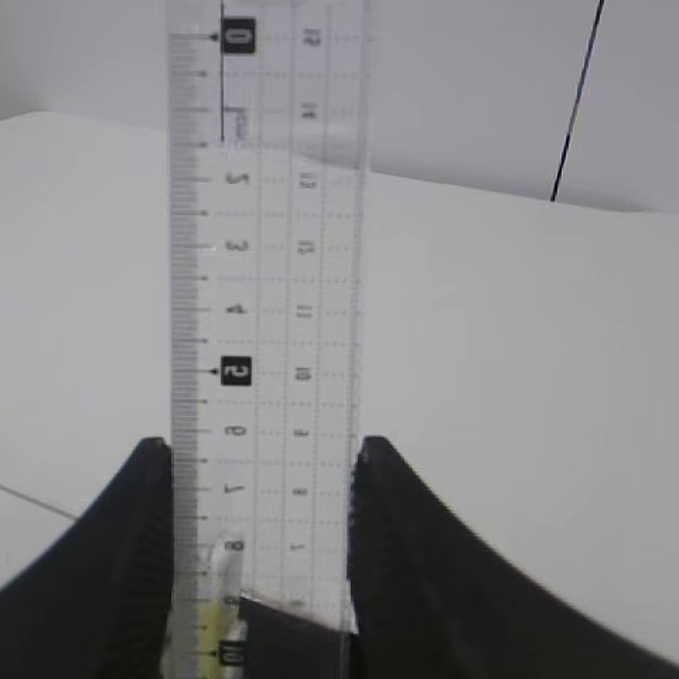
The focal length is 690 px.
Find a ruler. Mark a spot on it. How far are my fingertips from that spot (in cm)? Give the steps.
Where the fingertips would meet: pixel (258, 458), depth: about 12.1 cm
Ruler: pixel (266, 283), depth: about 10.9 cm
Ahead = object depth - fingertip depth = 10.9 - 12.1 = -1.2 cm
Right of the fingertips: about 0.1 cm
Down from the fingertips: about -3.0 cm
Straight-line distance = sqrt(ahead^2 + right^2 + down^2) = sqrt((-1.2)^2 + 0.1^2 + (-3.0)^2) = 3.2 cm
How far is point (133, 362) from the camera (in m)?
0.43
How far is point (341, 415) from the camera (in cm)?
11.4
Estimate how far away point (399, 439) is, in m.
0.37
